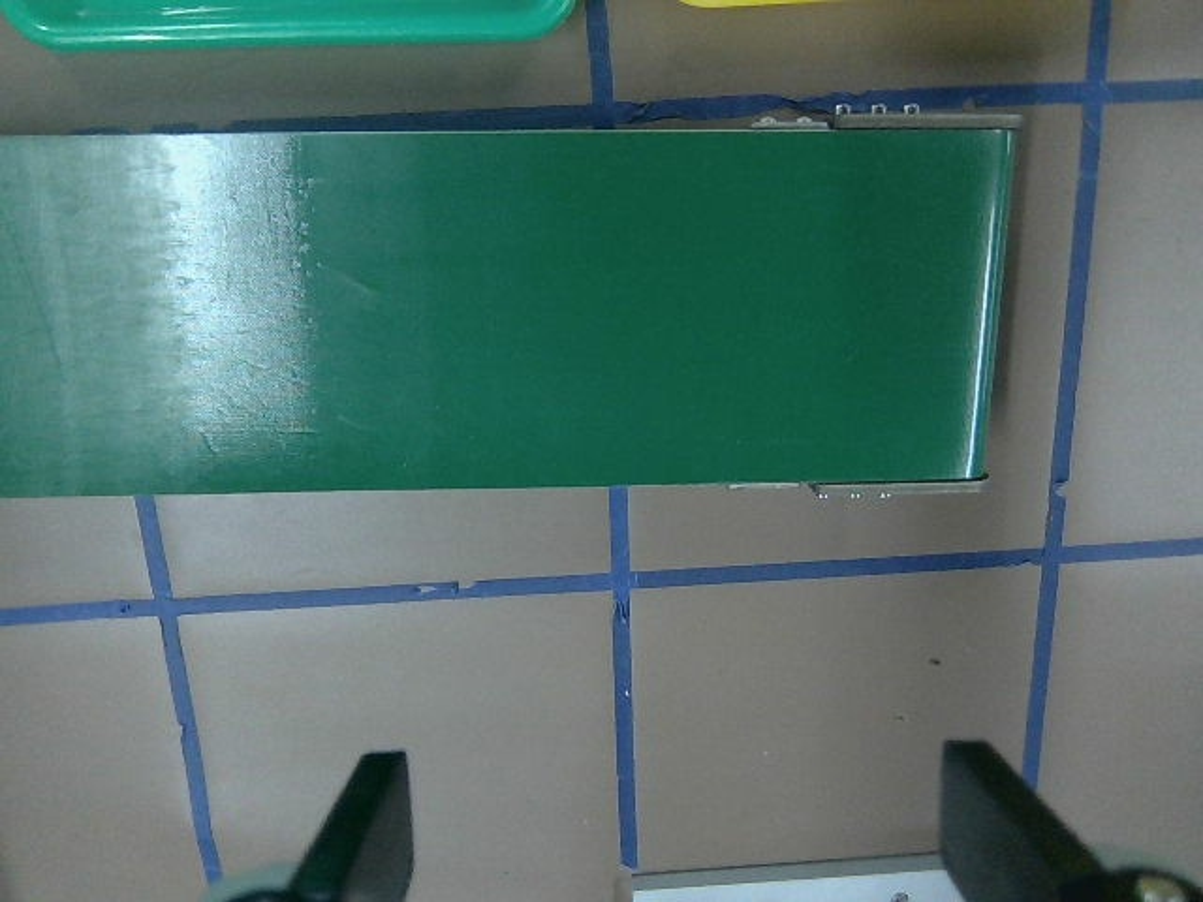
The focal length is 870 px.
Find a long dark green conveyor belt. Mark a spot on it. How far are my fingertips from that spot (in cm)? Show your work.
Where the fingertips would meet: at (669, 765), depth ~ 16.0 cm
Long dark green conveyor belt: at (508, 309), depth ~ 36.7 cm
Ahead = object depth - fingertip depth = 36.7 - 16.0 = 20.7 cm
Right of the fingertips ~ -5.2 cm
Down from the fingertips ~ -11.7 cm
Distance = sqrt(ahead**2 + right**2 + down**2) = sqrt(20.7**2 + (-5.2)**2 + (-11.7)**2) = 24.3 cm
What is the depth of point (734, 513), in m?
0.468
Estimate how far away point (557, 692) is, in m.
0.493
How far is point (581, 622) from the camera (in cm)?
48.2
